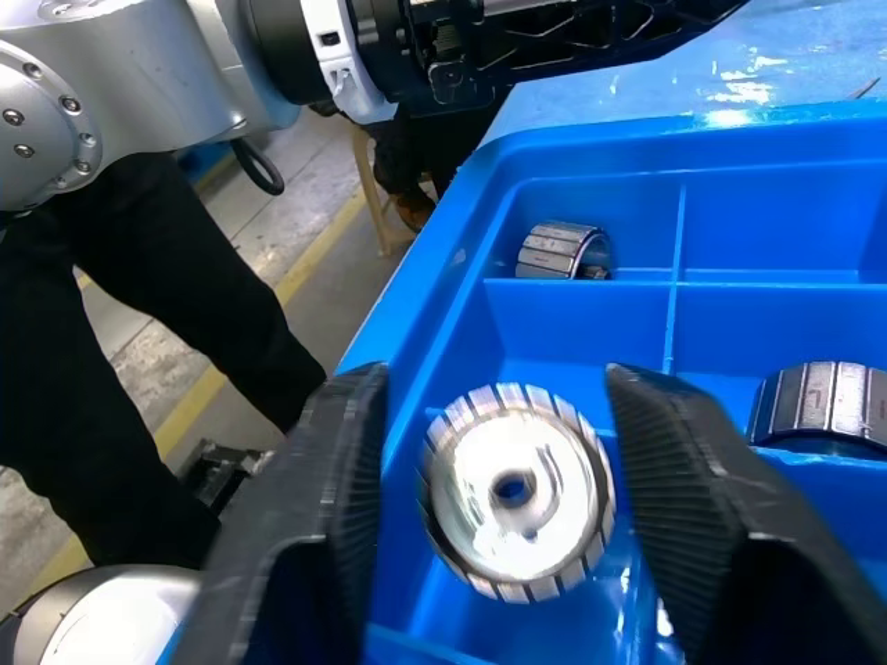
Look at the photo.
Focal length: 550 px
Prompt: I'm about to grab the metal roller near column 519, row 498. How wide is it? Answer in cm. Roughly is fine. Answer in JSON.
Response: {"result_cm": 3}

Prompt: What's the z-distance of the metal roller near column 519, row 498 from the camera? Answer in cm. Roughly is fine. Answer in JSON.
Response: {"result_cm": 10}

